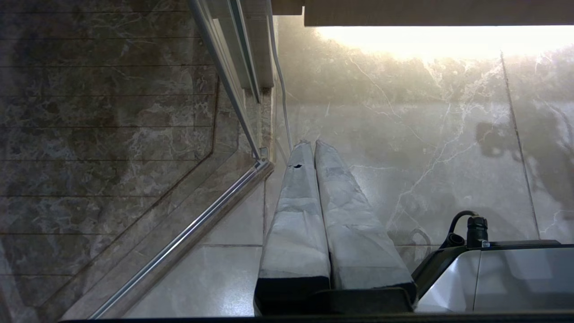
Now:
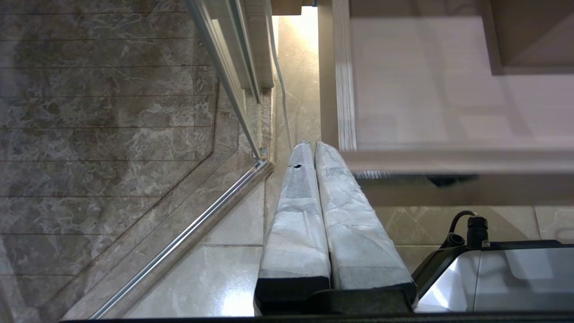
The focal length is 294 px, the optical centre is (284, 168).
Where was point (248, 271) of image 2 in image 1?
[247, 271]
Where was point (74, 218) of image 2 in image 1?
[73, 218]
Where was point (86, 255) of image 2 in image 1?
[85, 254]
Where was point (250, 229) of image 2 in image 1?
[249, 229]
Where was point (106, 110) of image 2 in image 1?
[105, 109]
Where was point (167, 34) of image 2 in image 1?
[167, 34]
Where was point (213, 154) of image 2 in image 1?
[213, 154]
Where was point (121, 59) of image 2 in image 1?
[120, 58]
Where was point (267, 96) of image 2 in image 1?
[267, 96]
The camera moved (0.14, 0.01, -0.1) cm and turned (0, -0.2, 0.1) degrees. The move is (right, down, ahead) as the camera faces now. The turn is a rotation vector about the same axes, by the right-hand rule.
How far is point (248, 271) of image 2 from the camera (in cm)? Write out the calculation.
Match in image 1: (247, 271)
Lens distortion: small
Corrected for the turn = (247, 271) rotated by (0, 0.2, -0.1) degrees = (248, 271)
Shift in x = 248 - 248 = 0 px, too small to triangulate
Estimated depth ≈ 57.3 cm
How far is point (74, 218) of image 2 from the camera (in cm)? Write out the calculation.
Match in image 1: (73, 218)
Lens distortion: small
Corrected for the turn = (73, 218) rotated by (0, 0.2, -0.1) degrees = (75, 218)
Shift in x = 75 - 74 = 1 px, too small to triangulate
Estimated depth ≈ 58.7 cm
